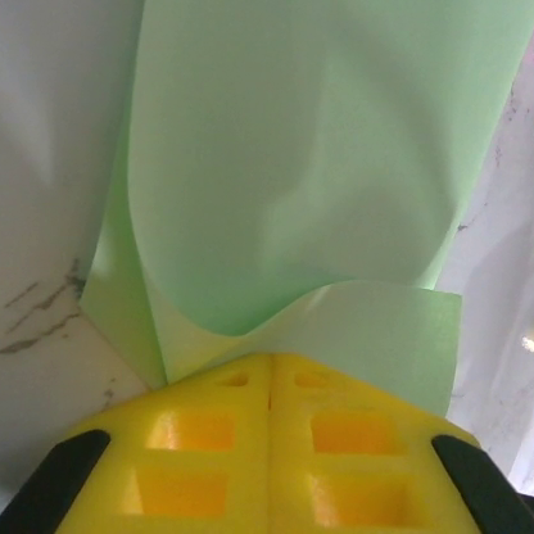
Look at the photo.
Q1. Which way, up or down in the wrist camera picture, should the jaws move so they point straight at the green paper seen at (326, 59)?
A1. Up

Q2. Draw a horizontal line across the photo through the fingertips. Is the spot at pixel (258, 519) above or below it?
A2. Below

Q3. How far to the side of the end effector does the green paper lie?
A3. 8mm to the right

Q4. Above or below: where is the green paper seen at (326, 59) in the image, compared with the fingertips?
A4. Above

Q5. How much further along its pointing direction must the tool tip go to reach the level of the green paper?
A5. 9mm

